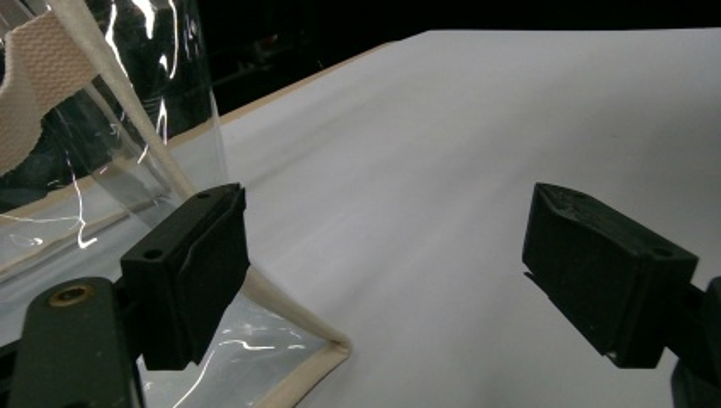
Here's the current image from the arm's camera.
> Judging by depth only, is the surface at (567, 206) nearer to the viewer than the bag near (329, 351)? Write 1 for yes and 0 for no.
1
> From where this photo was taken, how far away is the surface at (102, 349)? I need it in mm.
It's roughly 53 mm from the lens.
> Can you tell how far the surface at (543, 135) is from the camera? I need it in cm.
It's roughly 30.4 cm from the lens.
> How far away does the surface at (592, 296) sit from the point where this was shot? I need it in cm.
Its depth is about 7.7 cm.
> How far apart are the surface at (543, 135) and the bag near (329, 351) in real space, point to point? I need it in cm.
The distance is about 24.7 cm.
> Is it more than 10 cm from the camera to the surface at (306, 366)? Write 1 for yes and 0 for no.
1
